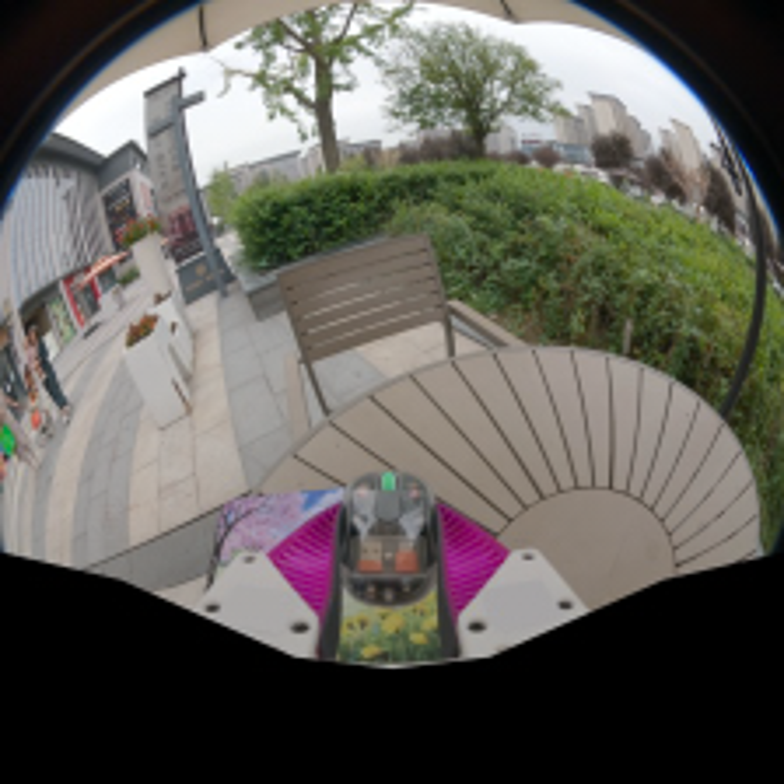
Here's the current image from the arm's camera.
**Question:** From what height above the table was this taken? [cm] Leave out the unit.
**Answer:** 31.1

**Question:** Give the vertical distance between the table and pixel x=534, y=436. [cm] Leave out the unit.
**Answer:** 0.0

